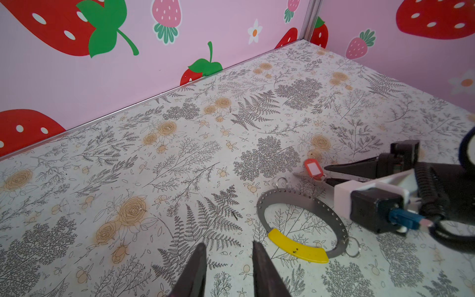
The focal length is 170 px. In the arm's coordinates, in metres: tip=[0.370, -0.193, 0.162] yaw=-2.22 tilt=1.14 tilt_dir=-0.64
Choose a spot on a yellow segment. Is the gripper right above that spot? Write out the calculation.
Yellow segment: at (298, 246)
Going straight down, the gripper lands at: (231, 277)
Error right in the image ≈ 0.095 m
Error up in the image ≈ 0.033 m
Image right, in the arm's axes = (cos(yaw), sin(yaw)) = (cos(-2.22), sin(-2.22)) = (-0.605, -0.797)
Image up, in the arm's axes = (-sin(yaw), cos(yaw)) = (0.797, -0.605)
Move = error right · image right + error up · image up = 0.095 · (-0.605, -0.797) + 0.033 · (0.797, -0.605) = (-0.031, -0.096) m
New position = tip + move = (0.370, -0.193) + (-0.031, -0.096) = (0.339, -0.289) m
Distance to move = √((-0.031)² + (-0.096)²) = 0.101 m
Lined up (within 0.02 m)? 0.101 ≥ 0.02, so no
